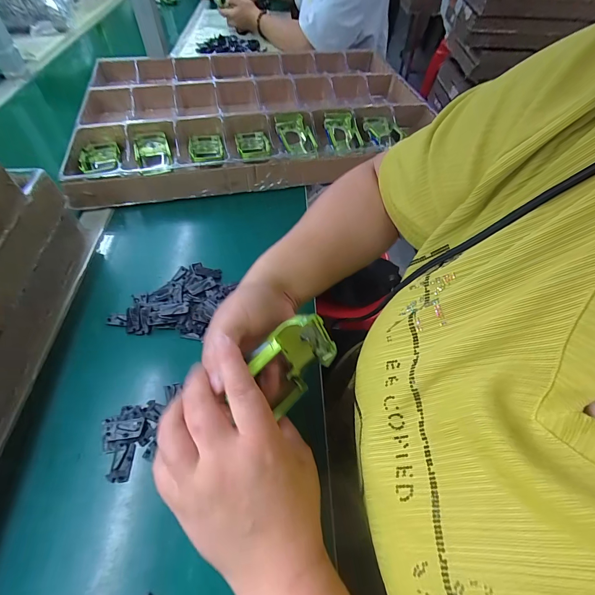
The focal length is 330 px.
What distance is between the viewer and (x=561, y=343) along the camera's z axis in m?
0.17

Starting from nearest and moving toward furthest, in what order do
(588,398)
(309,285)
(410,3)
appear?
1. (588,398)
2. (309,285)
3. (410,3)

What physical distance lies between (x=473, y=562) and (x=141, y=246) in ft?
1.80

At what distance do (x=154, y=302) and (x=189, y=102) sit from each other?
1.639 feet

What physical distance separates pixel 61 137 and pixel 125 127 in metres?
0.53

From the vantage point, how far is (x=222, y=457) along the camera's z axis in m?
0.20

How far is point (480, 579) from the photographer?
151 millimetres

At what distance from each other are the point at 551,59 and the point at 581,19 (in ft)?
5.09

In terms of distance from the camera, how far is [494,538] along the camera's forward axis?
157 mm

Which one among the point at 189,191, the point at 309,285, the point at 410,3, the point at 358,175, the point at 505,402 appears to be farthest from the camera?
the point at 410,3

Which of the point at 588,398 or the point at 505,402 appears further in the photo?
the point at 505,402

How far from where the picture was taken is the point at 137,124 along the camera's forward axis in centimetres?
55.8

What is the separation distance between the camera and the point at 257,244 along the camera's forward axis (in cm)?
61.0

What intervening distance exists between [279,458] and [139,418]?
18.3cm

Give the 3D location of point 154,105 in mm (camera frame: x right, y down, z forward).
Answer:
(-291, -390, 675)

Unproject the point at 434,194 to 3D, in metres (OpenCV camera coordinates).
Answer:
(0.111, -0.084, 0.269)

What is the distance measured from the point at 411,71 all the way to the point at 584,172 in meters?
2.34

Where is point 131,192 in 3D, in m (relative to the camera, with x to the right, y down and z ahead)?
(-0.250, -0.157, 0.498)

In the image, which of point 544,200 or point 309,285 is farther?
point 309,285

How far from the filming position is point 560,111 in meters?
0.18

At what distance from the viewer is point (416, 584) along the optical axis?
0.575ft

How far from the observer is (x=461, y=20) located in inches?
50.41
